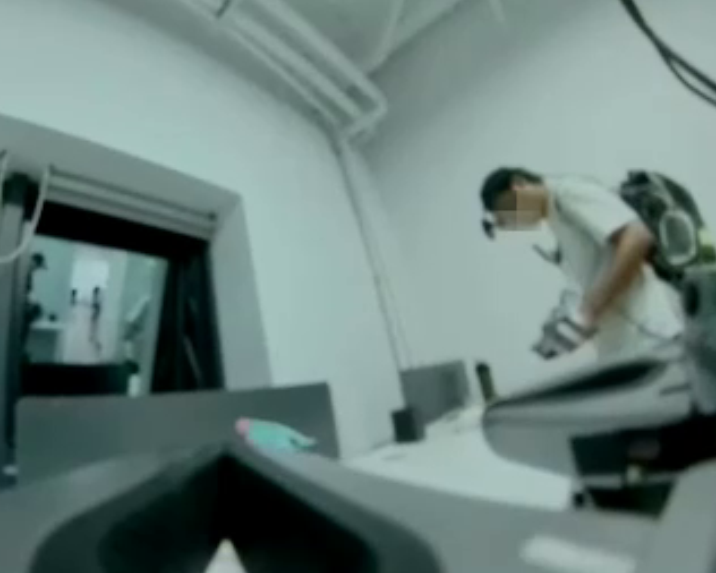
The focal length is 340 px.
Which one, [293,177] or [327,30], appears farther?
[327,30]

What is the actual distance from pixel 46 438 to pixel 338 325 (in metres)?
1.254

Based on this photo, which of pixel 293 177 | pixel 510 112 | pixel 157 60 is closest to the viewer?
pixel 157 60

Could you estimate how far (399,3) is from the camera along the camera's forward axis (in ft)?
7.020

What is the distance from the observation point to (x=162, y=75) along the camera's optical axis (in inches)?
44.66

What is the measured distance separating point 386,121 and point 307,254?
1.665 meters

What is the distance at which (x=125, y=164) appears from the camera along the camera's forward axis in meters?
0.875

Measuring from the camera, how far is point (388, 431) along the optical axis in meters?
1.647

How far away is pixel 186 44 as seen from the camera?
55.40 inches

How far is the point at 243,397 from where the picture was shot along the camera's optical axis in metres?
0.727

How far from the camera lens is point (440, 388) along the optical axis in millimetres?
1636

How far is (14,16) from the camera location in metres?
0.580

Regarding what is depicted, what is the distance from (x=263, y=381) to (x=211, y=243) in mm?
631

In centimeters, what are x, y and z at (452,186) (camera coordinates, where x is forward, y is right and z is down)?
(234.1, 63.8, -64.4)

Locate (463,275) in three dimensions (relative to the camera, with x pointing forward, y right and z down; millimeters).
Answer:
(2251, 656, -68)

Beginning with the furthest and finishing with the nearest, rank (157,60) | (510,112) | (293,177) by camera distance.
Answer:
(510,112)
(293,177)
(157,60)

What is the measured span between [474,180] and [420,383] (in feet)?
4.672

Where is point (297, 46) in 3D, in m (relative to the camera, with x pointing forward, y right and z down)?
(2.024, -0.290, -1.611)

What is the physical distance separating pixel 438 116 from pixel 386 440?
6.938 feet

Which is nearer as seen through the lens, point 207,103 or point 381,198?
point 207,103

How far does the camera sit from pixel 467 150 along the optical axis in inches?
90.63

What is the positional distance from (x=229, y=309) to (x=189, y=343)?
0.785ft

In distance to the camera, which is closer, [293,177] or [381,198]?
[293,177]
